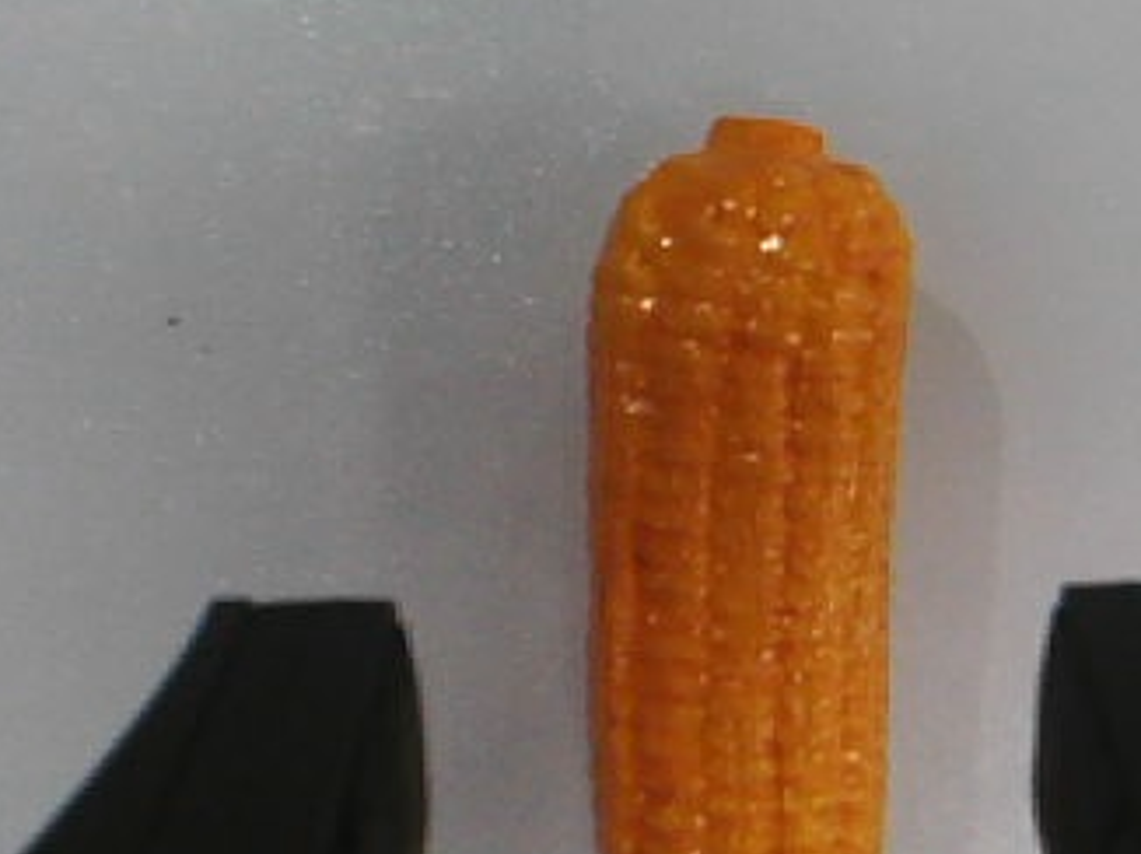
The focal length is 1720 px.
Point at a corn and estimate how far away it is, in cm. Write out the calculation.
Location: (750, 295)
Edges: (596, 626), (887, 626)
Size in pixels = 887 - 596 = 291 px
Physical size: about 3.9 cm
Depth = focal length * physical size / size in pixels = 1720 * 3.9 / 291 = 23.1 cm
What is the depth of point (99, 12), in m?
0.29
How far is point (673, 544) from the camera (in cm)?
22.8
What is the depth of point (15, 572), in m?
0.28
